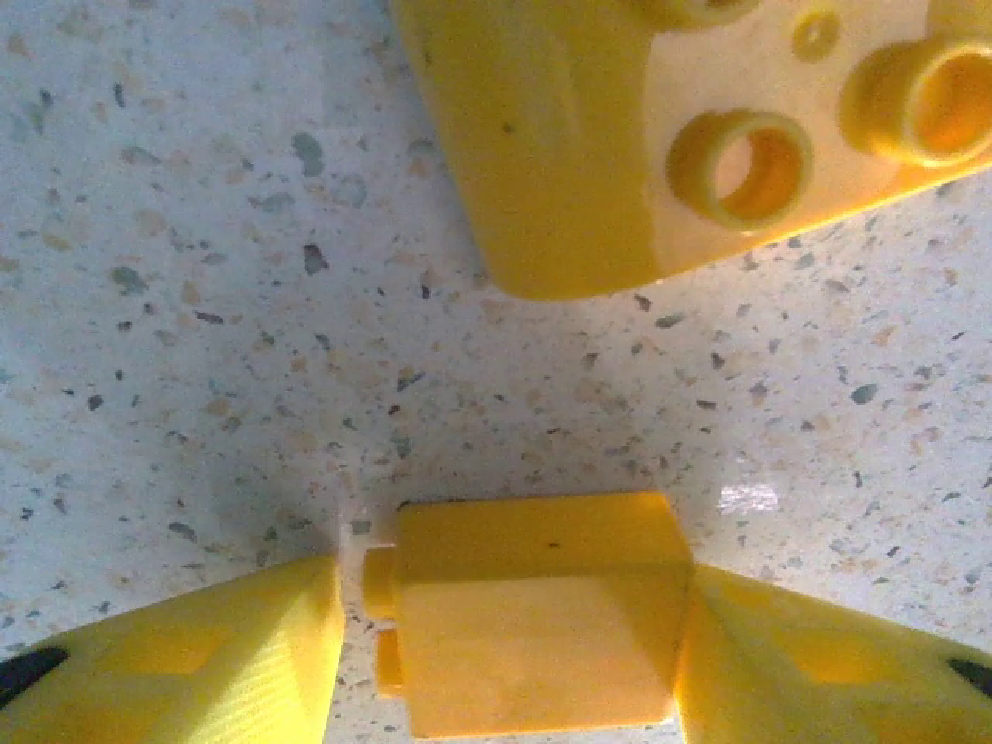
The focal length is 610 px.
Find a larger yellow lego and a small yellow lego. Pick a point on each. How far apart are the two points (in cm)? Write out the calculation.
Larger yellow lego: at (698, 140), depth ≈ 4.8 cm
Small yellow lego: at (535, 613), depth ≈ 7.8 cm
Gap across the image ≈ 5.1 cm
Depth gap = 7.8 - 4.8 = 3.0 cm
Straight-line distance = sqrt(gap across the image^2 + depth gap^2) = sqrt(5.1^2 + 3.0^2) = 5.9 cm
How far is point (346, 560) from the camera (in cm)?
9.1
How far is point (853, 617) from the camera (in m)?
0.071
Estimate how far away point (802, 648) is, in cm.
6.9
